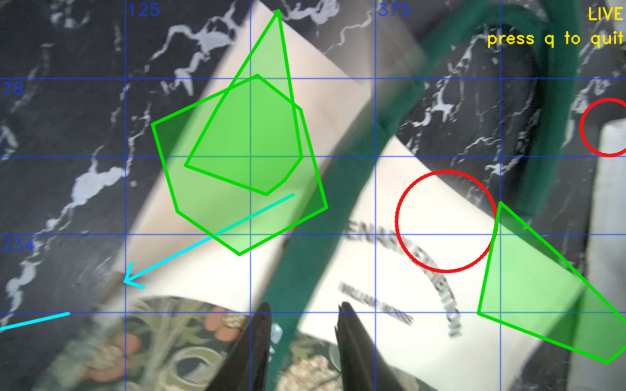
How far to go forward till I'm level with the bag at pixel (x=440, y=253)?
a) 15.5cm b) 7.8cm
b)

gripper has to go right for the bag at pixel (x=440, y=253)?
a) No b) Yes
b)

